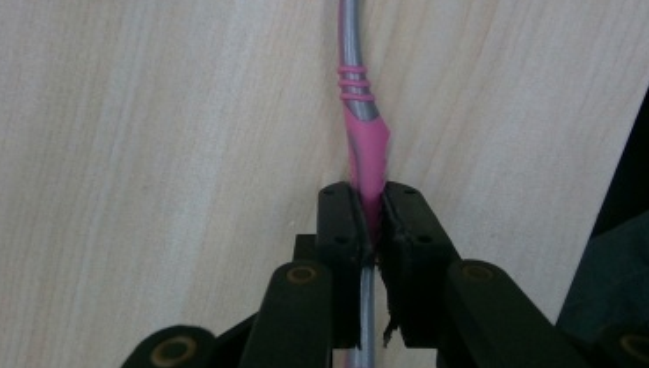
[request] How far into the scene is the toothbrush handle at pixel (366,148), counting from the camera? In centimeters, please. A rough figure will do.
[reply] 9 cm from the camera.
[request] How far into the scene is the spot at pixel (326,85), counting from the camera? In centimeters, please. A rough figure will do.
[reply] 11 cm from the camera.
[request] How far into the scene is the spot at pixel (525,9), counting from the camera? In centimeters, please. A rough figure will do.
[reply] 10 cm from the camera.
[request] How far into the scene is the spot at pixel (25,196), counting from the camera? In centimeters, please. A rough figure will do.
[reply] 11 cm from the camera.
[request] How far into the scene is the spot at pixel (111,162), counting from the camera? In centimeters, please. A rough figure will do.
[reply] 11 cm from the camera.
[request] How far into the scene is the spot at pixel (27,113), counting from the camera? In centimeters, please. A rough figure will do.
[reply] 11 cm from the camera.
